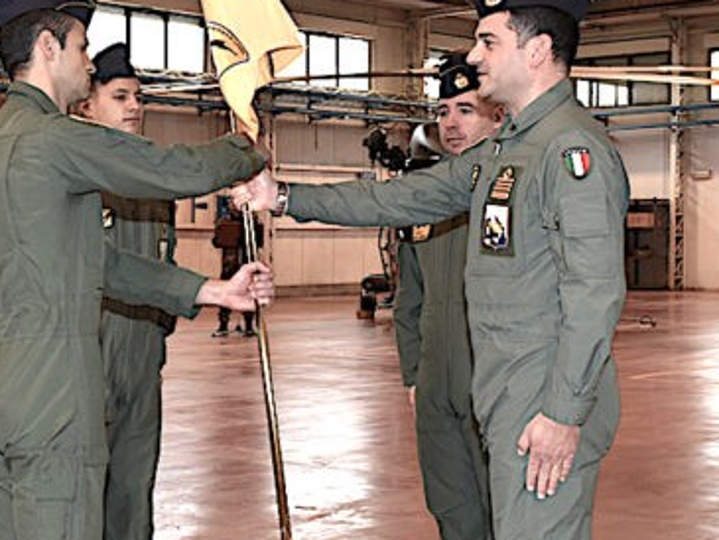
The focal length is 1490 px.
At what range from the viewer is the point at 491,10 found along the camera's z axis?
144 inches

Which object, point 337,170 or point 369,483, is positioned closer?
point 369,483

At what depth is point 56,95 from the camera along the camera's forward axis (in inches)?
140

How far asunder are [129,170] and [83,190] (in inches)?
5.0

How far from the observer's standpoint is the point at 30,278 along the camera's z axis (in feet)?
10.9

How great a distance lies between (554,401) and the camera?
3375 mm

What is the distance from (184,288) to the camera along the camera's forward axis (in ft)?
13.2

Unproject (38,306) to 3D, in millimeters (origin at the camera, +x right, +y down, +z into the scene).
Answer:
(-720, 81, 3317)

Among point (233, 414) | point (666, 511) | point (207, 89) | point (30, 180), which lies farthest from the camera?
point (207, 89)

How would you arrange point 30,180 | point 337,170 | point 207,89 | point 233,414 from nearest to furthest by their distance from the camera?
1. point 30,180
2. point 233,414
3. point 207,89
4. point 337,170

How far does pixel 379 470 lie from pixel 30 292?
5.52 meters

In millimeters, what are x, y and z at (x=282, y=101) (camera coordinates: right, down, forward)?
(-1503, -3278, 29174)

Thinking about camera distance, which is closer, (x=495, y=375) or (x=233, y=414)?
(x=495, y=375)

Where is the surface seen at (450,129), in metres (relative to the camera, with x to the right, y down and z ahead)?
(0.29, -0.45, 4.78)

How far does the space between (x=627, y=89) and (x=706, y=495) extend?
27081 mm

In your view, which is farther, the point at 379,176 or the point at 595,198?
the point at 379,176

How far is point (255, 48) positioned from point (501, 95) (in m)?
0.87

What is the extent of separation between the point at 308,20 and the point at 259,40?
26.0 m

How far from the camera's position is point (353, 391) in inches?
503

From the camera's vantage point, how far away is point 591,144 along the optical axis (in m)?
3.47

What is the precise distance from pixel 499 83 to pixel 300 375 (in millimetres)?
10609

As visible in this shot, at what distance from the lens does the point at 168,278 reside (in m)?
4.04

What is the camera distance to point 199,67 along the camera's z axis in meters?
27.6
